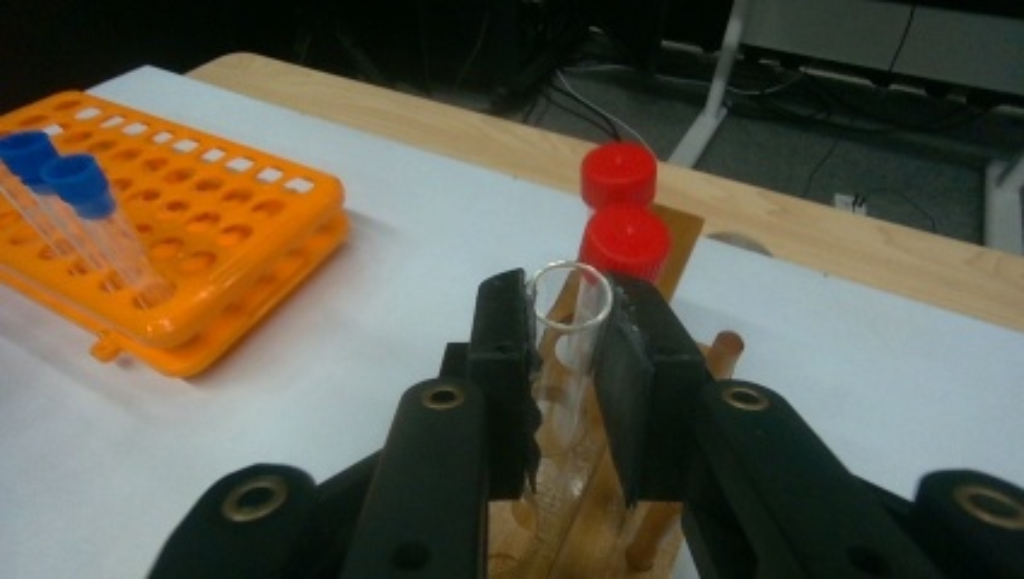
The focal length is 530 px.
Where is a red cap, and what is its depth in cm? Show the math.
Position in the image: (619, 162)
Edges: (580, 178), (655, 171)
Size in the image = √((655 - 580)² + (178 - 171)²) = 75 px
True size ≈ 2.0 cm
Distance = focal length × true size / size in the image = 530 × 2.0 / 75 = 14.1 cm
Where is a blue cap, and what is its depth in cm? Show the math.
Position in the image: (73, 174)
Edges: (66, 201), (98, 169)
Size in the image = √((98 - 66)² + (201 - 169)²) = 45 px
True size ≈ 1.6 cm
Distance = focal length × true size / size in the image = 530 × 1.6 / 45 = 18.8 cm
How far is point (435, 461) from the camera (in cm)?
5.9
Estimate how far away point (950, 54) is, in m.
1.230
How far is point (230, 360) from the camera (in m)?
0.261
